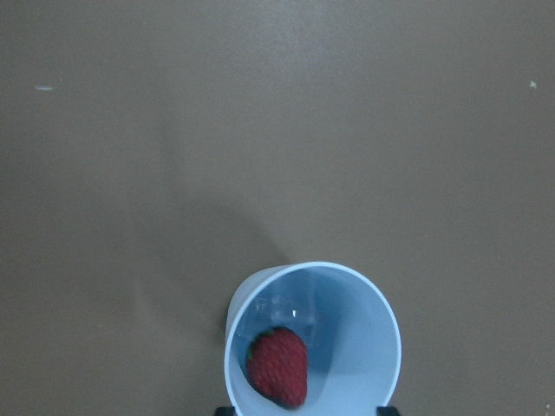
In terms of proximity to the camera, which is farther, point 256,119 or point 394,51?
point 394,51

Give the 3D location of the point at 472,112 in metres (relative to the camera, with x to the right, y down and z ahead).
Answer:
(0.140, -0.071, 0.290)

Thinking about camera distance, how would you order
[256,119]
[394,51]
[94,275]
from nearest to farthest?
[94,275], [256,119], [394,51]

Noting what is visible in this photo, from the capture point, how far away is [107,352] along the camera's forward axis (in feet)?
0.739

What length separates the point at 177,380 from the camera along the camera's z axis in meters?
0.233

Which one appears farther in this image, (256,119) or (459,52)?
(459,52)

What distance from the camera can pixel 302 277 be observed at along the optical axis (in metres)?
0.238

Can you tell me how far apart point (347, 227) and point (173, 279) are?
0.113 meters

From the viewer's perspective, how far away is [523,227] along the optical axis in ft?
0.966

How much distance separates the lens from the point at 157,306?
9.17 inches

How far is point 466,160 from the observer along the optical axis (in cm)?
28.7

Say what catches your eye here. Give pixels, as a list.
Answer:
- clear ice cube (283, 308)

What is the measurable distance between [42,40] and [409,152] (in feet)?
0.774

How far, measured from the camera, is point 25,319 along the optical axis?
0.217 metres

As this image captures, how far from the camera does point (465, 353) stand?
27.7 cm

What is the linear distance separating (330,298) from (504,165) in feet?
0.565

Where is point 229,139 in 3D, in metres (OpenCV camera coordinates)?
(-0.030, -0.043, 0.249)

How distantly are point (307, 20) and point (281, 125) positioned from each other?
0.241 feet
